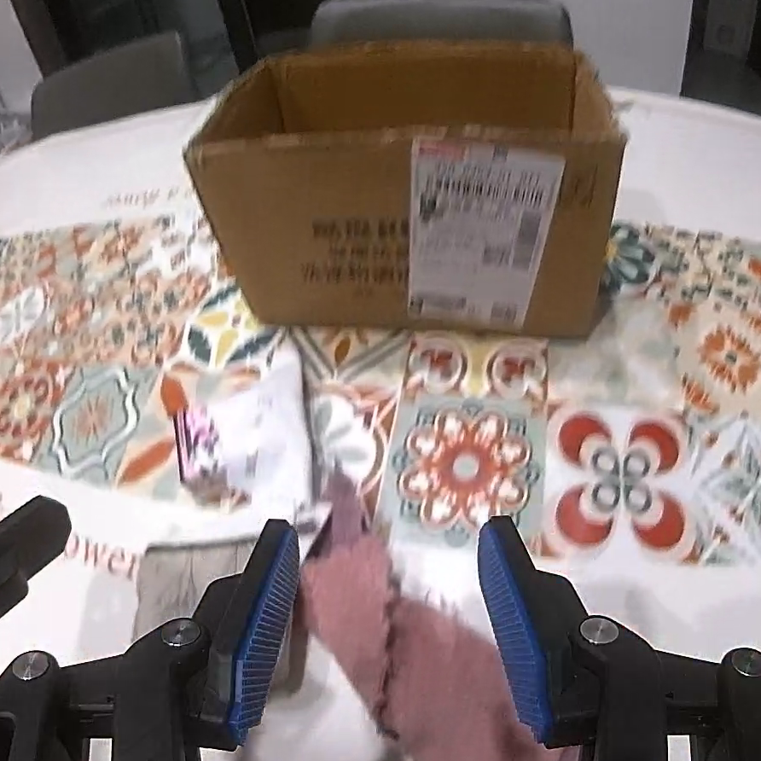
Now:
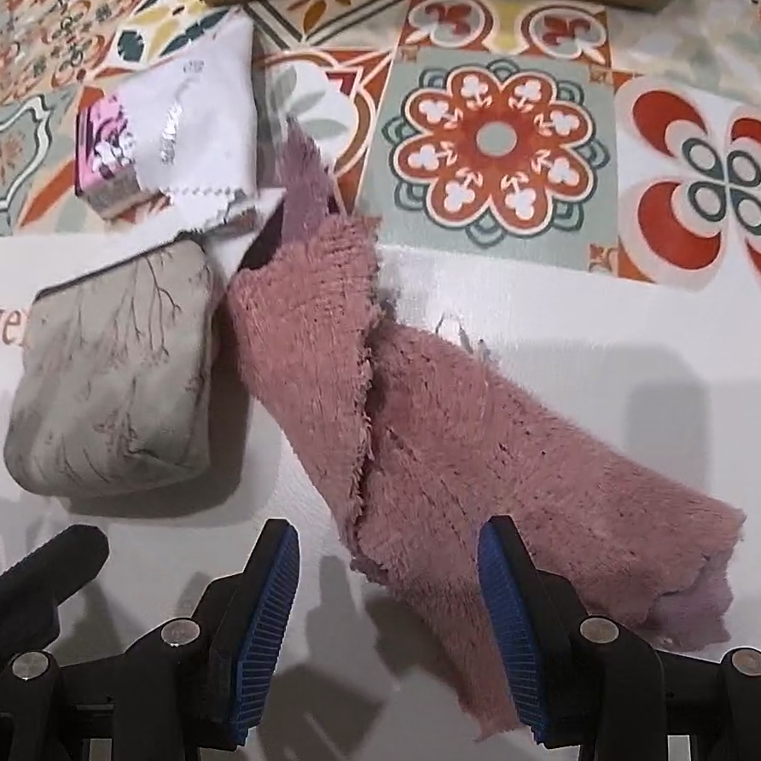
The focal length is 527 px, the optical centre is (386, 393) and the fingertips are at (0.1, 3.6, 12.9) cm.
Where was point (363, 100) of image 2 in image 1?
[378, 434]
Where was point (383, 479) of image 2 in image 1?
[396, 684]
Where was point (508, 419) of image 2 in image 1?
[469, 649]
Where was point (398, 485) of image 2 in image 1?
[405, 688]
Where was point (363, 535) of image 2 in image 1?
[384, 715]
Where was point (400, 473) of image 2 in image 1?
[406, 681]
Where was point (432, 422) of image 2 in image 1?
[424, 653]
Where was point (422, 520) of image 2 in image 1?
[419, 707]
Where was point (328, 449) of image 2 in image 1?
[363, 667]
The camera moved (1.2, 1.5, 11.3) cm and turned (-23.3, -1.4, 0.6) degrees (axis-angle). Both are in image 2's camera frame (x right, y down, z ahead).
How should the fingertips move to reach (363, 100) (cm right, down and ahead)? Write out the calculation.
Match in image 1: (378, 434)
Lens distortion: too large to triangulate
Estimated depth ~ 18.7 cm
Right of the camera ~ -1.0 cm
Down from the camera ~ -11.7 cm
Offset = (right, down, depth) - fingertips = (-1.0, -11.7, 18.7) - (0.1, 3.6, 12.9) = (-1.1, -15.3, 5.8) cm
Between the fingers? no
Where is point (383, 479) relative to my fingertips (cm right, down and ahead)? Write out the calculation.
Match in image 1: (396, 684)
Lens distortion: too large to triangulate
Estimated depth ~ 14.1 cm
Right of the camera = (x - centre x) * depth / focal length = (383 - 386) * 14.1 / 527 = -0.1 cm
Down from the camera = (y - centre y) * depth / focal length = (479 - 393) * 14.1 / 527 = 2.3 cm
Offset = (right, down, depth) - fingertips = (-0.1, 2.3, 14.1) - (0.1, 3.6, 12.9) = (-0.2, -1.3, 1.2) cm
Between the fingers? maybe
